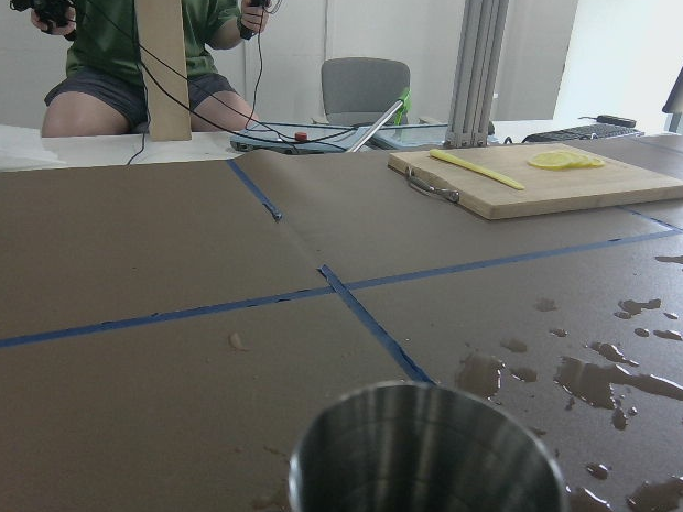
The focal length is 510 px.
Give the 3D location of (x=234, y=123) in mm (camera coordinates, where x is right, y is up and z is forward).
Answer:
(-302, 371, 1444)

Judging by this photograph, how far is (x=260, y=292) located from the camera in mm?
385

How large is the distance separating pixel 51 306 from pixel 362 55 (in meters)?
2.660

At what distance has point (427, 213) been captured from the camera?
561 mm

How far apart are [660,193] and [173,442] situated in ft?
2.116

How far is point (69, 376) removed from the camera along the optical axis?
289 mm

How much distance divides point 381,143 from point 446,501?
112.6cm

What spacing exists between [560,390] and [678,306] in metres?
0.170

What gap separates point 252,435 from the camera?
0.254 meters

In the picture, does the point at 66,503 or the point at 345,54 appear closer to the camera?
the point at 66,503

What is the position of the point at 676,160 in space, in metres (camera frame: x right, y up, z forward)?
(0.568, 0.163, 0.866)

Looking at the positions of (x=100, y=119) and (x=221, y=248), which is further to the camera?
(x=100, y=119)

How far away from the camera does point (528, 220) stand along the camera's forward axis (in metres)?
0.554

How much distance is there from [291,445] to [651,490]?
0.169m

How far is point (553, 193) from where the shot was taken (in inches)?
23.43

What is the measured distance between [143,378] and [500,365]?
21.2 centimetres

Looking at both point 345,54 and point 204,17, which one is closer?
point 204,17

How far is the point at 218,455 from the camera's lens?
242 mm

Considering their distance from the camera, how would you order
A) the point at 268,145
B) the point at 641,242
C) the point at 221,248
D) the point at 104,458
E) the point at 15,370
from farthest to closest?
the point at 268,145, the point at 641,242, the point at 221,248, the point at 15,370, the point at 104,458

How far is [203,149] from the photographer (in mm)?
1204

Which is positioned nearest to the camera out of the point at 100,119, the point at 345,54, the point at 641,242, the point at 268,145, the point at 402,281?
the point at 402,281

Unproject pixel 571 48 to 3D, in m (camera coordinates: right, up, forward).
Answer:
(1.097, 0.990, 2.451)

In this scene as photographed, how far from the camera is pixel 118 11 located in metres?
1.406
